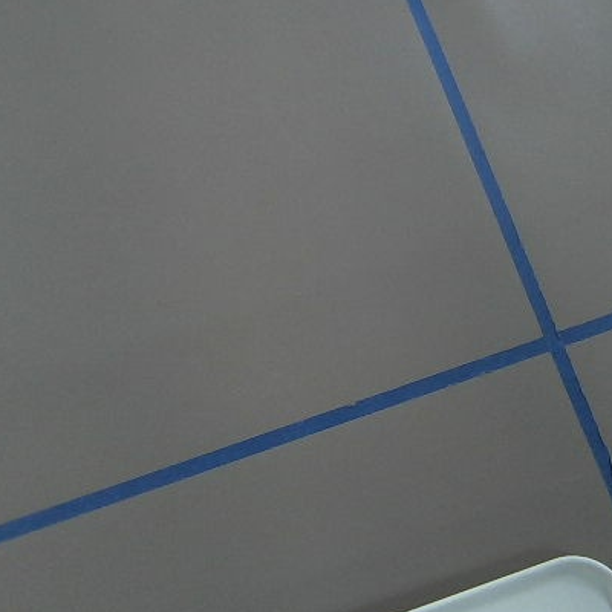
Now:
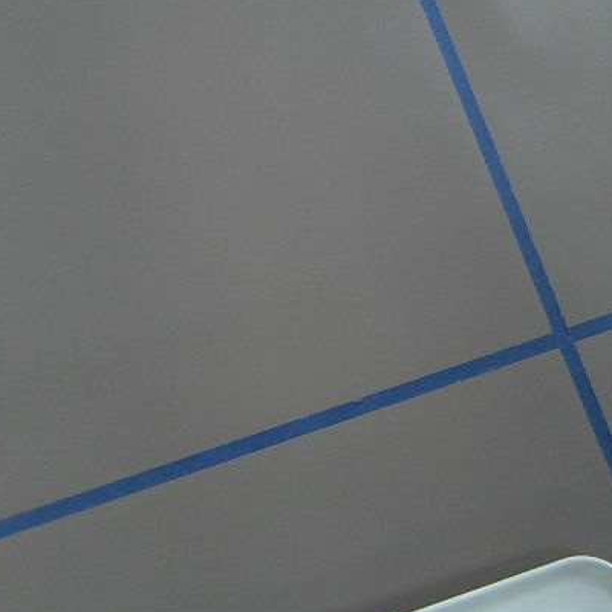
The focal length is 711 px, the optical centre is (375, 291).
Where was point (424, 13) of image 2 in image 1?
[416, 23]
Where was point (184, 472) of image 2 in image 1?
[182, 475]
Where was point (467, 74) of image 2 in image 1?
[458, 83]
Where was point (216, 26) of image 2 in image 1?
[212, 38]
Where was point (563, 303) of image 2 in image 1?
[553, 307]
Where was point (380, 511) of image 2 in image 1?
[375, 513]
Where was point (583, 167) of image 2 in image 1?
[573, 173]
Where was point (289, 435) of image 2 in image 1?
[286, 438]
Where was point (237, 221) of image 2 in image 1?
[234, 228]
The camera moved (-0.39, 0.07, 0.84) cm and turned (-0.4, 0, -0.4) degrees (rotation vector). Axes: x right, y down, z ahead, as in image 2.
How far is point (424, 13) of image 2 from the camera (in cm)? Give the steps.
In image 1: (416, 23)
Lens distortion: small
With the camera's turn undone = (416, 23) rotated by (0.4, 0, 0.4) degrees = (418, 18)
Disparity in x = 418 − 424 = -6 px, too small to triangulate
Depth by eye ≈ 49.2 cm
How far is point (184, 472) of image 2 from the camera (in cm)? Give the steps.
In image 1: (182, 475)
Lens distortion: small
With the camera's turn undone = (182, 475) rotated by (0.4, 0, 0.4) degrees = (181, 468)
Disparity in y = 468 − 472 = -4 px, too small to triangulate
Depth by eye ≈ 41.5 cm
